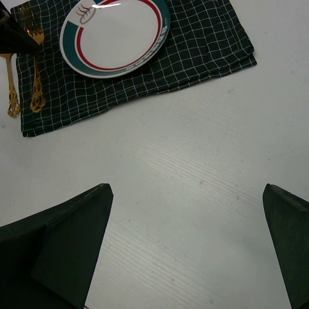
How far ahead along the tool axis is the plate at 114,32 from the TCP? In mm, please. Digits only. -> 373
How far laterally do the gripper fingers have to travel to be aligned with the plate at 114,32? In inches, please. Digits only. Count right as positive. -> -5.1
